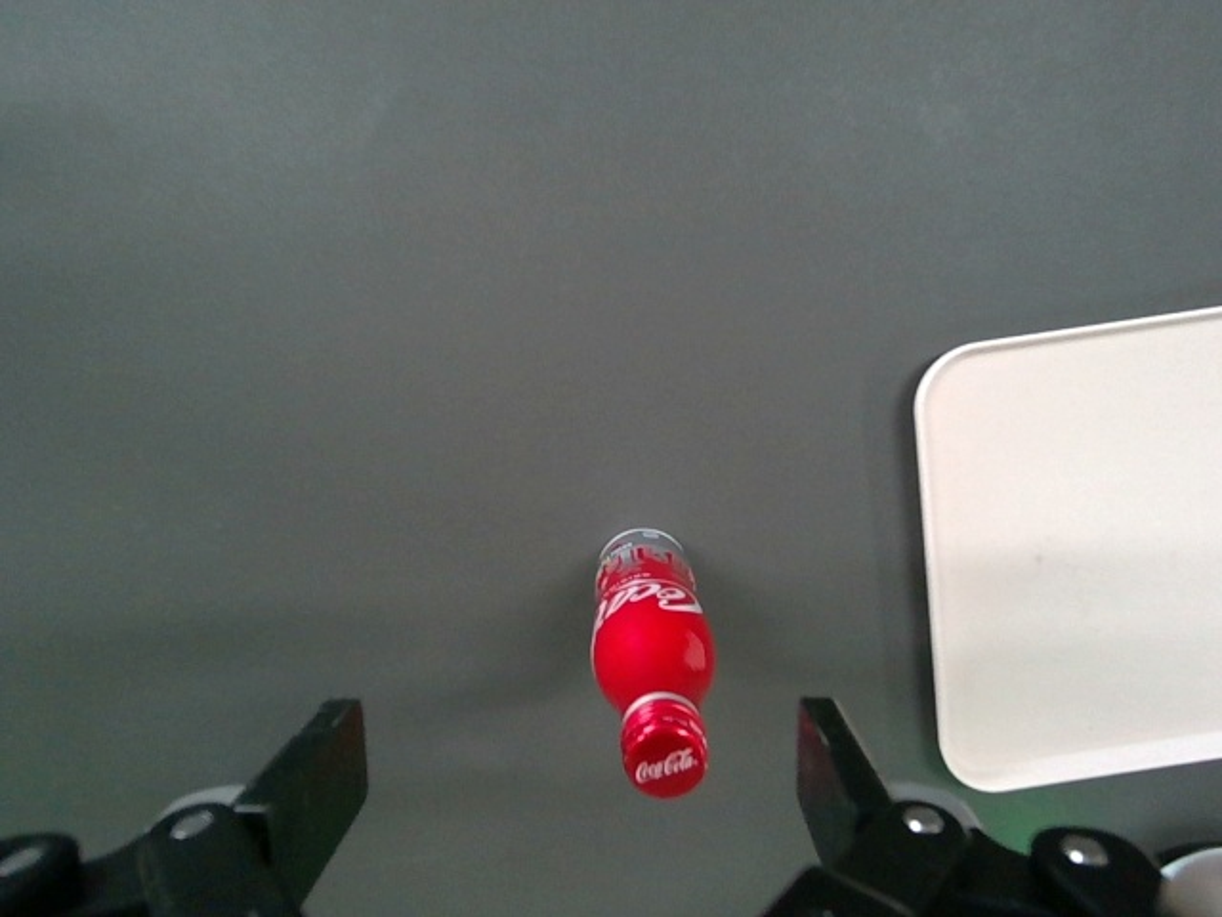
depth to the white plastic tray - 0.408 meters
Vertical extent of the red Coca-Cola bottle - 0.186 meters
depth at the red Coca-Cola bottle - 0.268 meters
